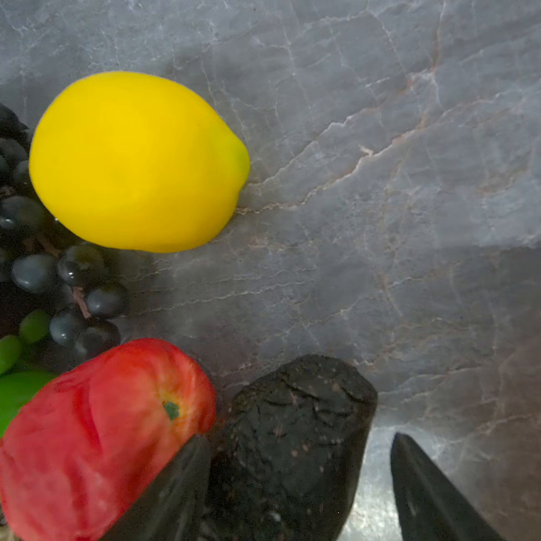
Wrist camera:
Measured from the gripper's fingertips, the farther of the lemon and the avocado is the lemon.
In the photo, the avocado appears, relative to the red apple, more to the right.
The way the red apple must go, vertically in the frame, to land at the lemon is up.
